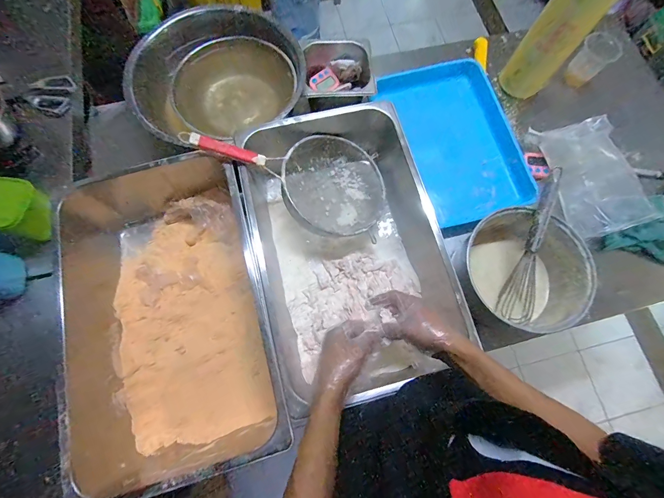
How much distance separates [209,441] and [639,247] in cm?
98.4

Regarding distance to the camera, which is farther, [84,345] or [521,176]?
[521,176]

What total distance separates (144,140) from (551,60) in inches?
39.79

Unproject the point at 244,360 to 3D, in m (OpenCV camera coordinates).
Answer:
(-0.174, 0.221, 0.617)

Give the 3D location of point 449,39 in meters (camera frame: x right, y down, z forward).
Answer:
(0.786, -1.407, 2.084)

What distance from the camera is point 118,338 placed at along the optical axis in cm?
59.3

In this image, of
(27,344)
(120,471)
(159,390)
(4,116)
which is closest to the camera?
(27,344)

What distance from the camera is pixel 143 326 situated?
0.61 m

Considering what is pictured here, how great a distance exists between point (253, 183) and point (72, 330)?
16.43 inches

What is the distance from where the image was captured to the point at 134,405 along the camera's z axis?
1.859 feet

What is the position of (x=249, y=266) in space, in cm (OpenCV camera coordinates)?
(-14.2, 2.9, 53.2)

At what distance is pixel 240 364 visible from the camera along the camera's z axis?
0.61 metres

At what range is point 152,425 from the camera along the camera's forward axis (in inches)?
22.35

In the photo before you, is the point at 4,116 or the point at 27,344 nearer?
the point at 27,344

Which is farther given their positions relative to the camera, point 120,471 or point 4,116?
point 4,116

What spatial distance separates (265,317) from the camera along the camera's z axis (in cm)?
50.1

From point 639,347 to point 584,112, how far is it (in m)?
1.23

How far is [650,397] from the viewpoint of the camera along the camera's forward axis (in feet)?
4.42

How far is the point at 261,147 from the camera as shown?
0.71 m

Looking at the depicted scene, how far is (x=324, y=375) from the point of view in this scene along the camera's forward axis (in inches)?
17.19

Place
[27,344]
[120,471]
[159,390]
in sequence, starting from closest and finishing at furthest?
[27,344] < [120,471] < [159,390]

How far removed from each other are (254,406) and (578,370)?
5.038ft

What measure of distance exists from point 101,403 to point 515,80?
1149 millimetres
